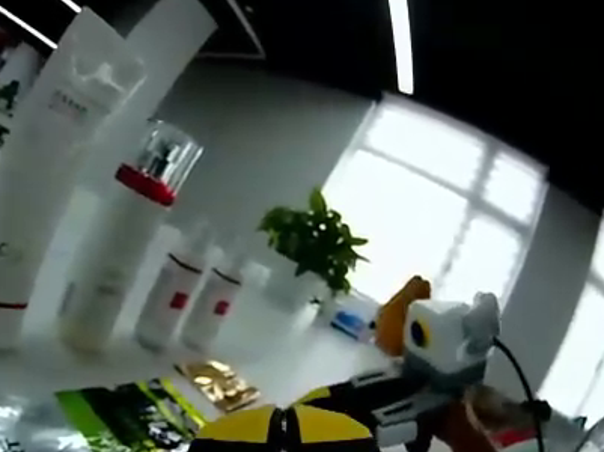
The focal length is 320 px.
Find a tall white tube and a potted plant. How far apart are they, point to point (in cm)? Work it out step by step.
Tall white tube: pixel (91, 74), depth ≈ 14.0 cm
Potted plant: pixel (315, 244), depth ≈ 102.8 cm
Offset in the image plane ≈ 23.9 cm
Depth offset = 102.8 - 14.0 = 88.8 cm
Distance = √(offset in the image plane² + depth offset²) = √(23.9² + 88.8²) = 92.0 cm
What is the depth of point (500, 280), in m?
2.059
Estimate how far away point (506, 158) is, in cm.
218.5
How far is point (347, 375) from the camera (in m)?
0.534
